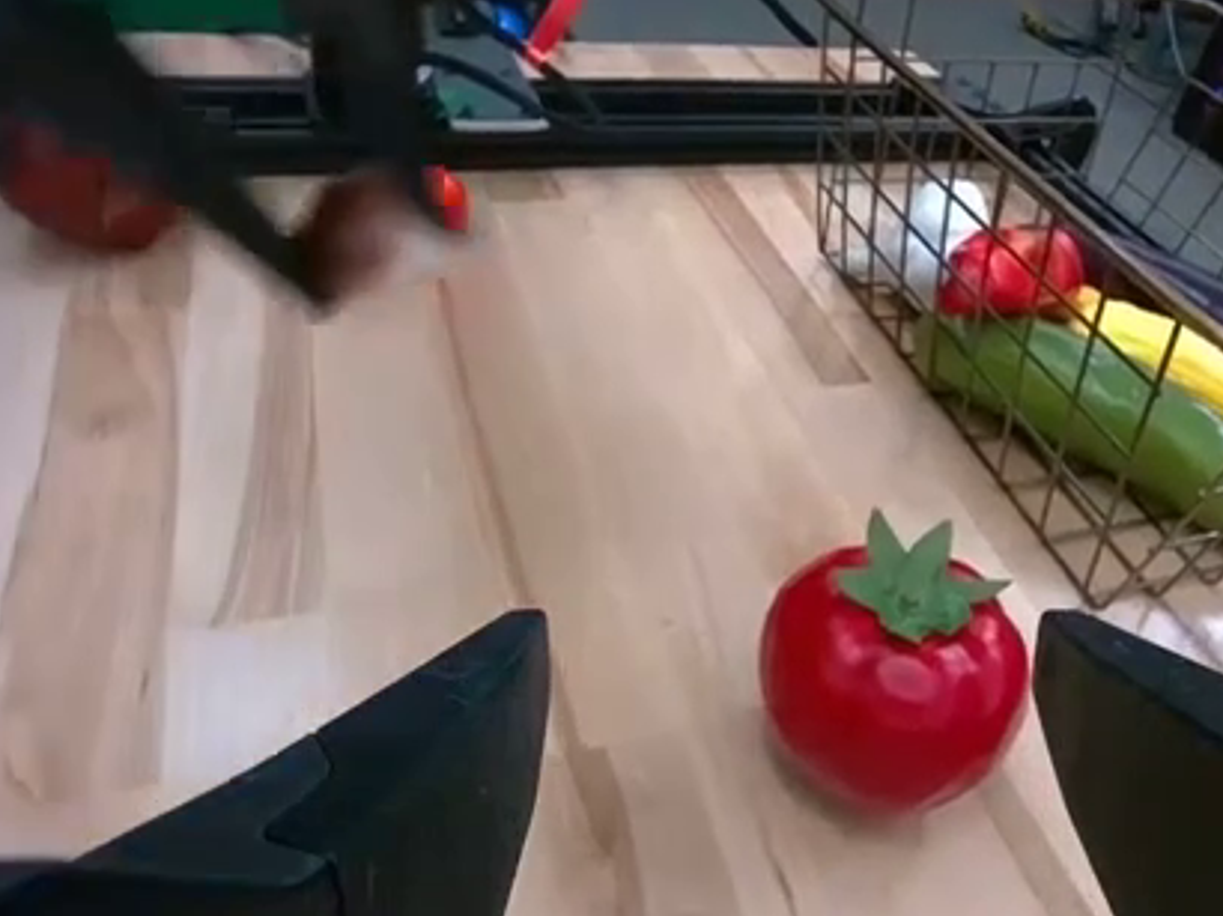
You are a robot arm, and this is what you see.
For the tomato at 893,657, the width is 6.5 centimeters.
